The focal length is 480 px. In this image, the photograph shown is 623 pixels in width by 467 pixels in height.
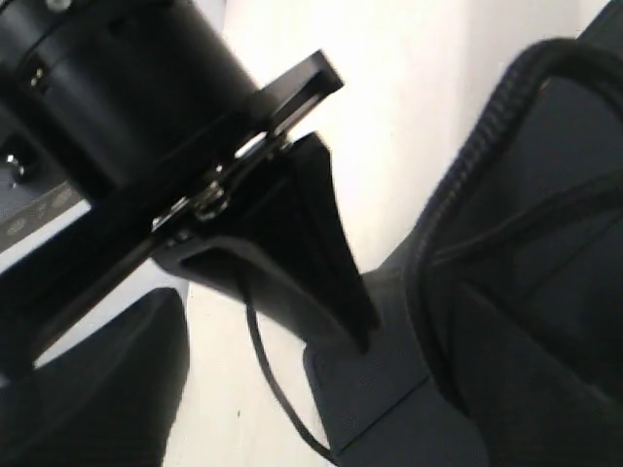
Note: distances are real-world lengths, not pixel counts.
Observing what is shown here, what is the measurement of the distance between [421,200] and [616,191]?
0.465 feet

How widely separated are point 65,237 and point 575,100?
0.596ft

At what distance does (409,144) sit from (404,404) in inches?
6.82

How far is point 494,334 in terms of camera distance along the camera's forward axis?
0.093 metres

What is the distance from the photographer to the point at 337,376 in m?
0.250

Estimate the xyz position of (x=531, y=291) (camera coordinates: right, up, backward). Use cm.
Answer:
(8.4, -3.0, -18.3)

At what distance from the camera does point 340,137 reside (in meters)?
0.390

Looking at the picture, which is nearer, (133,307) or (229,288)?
(133,307)

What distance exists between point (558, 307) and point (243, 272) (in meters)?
0.114

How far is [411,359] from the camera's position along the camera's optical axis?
0.215 m

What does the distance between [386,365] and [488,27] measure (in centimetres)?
20.8

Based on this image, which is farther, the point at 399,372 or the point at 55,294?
the point at 399,372

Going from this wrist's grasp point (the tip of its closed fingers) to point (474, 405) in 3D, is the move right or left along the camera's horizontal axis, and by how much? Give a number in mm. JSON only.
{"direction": "right", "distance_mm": 34}

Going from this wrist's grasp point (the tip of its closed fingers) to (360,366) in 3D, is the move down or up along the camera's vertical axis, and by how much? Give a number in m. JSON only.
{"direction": "down", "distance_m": 0.045}

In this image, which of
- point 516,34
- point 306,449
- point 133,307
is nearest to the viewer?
point 133,307

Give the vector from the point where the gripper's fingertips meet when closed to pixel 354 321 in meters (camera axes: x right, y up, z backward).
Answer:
(0.013, -0.004, -0.038)

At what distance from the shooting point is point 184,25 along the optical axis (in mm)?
138

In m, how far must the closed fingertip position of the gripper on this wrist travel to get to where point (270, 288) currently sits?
0.038

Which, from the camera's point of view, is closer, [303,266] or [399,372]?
[303,266]

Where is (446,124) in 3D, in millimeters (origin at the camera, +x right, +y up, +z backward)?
(86, 55, -302)

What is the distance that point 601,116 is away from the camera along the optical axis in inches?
6.98

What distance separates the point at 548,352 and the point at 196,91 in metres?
0.106

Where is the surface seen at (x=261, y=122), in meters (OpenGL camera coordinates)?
(-0.014, 0.026, -0.136)

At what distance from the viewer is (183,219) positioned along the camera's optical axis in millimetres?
131

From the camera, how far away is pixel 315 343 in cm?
17.0

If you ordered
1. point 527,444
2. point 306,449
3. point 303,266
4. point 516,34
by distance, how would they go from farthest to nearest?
point 306,449, point 516,34, point 303,266, point 527,444

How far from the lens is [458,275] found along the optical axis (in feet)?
0.688
